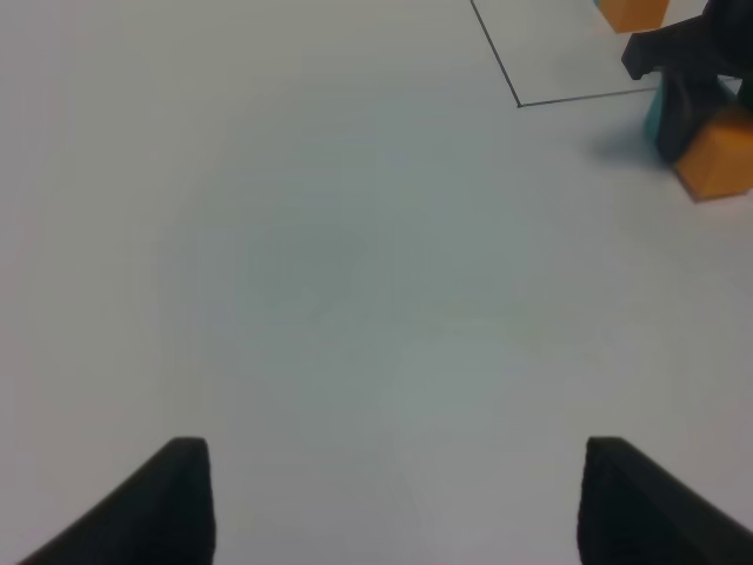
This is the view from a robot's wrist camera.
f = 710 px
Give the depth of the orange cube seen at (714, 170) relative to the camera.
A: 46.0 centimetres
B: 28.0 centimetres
A
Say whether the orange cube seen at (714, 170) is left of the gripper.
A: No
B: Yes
A
